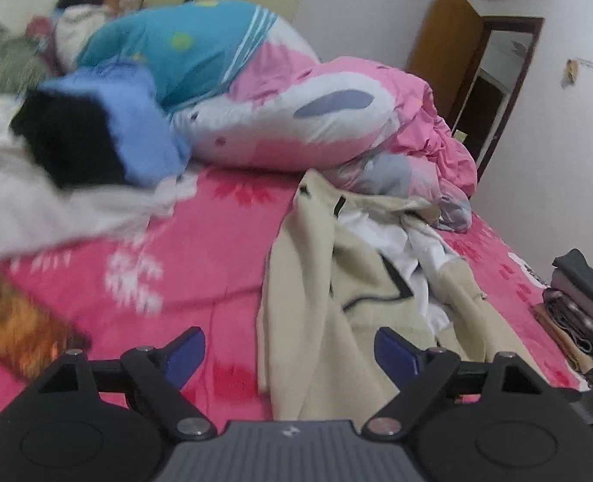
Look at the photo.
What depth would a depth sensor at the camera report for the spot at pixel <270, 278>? 0.387 m.
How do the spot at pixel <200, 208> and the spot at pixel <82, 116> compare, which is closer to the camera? The spot at pixel <82, 116>.
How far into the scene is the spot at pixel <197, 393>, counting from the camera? 0.245 m.
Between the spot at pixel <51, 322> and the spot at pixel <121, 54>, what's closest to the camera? The spot at pixel <51, 322>.
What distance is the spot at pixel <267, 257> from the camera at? 0.447 m.
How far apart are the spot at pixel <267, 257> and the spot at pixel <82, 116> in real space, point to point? 0.329 m.
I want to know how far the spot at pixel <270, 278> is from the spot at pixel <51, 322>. 0.253 m.
